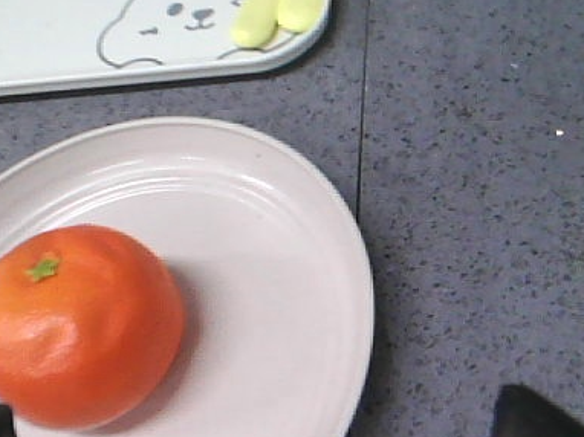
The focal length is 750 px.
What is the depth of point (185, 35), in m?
0.388
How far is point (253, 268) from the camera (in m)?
0.293
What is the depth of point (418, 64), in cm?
33.4
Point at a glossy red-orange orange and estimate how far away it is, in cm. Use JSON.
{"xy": [78, 320], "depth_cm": 23.4}
